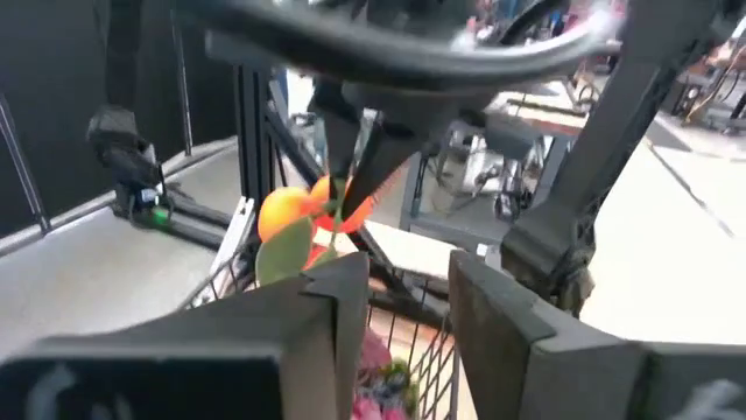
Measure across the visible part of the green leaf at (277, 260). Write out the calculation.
Actual span ≈ 4.4 cm
Edge pixels: (256, 275), (312, 236)
Span in the image = √((312 − 256)² + (275 − 236)²) = 68 px
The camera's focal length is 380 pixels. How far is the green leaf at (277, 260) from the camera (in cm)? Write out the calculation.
Distance = focal length × actual span / span in the image = 380 × 4.4 / 68 = 24.6 cm
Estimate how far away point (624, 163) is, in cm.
36.3
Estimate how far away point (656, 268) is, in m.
1.83
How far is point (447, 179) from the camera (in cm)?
214.0
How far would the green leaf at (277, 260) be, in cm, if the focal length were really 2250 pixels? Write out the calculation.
Distance = focal length × actual span / span in the image = 2250 × 4.4 / 68 = 145.6 cm
